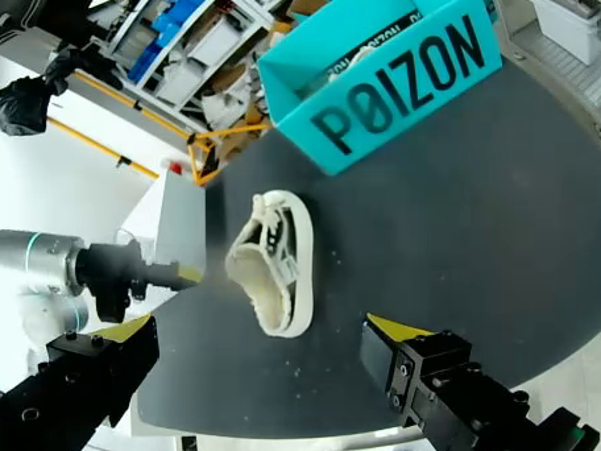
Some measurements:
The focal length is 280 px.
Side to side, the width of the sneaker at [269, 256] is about 13.6 cm.
